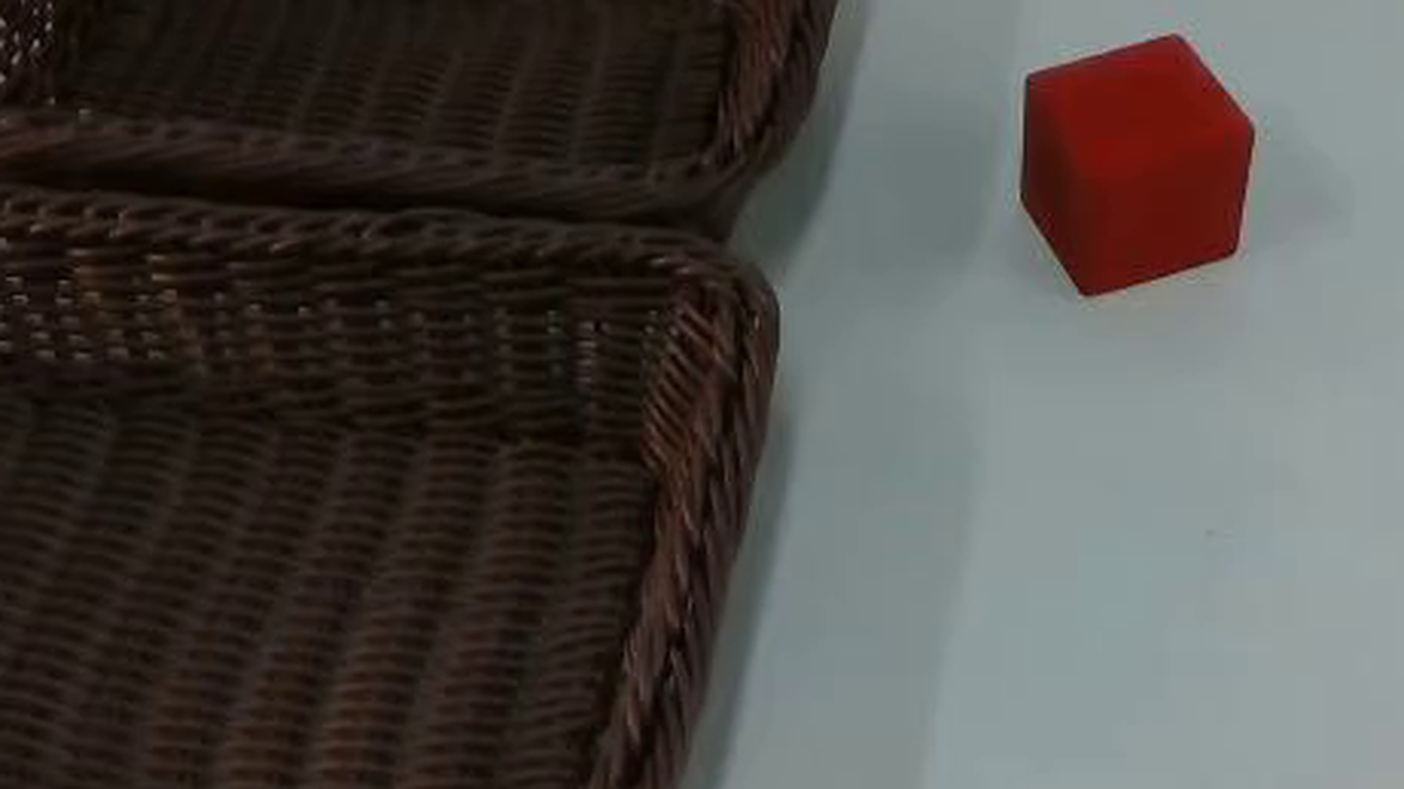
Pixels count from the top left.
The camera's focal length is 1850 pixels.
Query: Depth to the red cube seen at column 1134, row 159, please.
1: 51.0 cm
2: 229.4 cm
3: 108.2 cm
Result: 1
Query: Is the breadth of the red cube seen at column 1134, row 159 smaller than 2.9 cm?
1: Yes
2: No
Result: 2
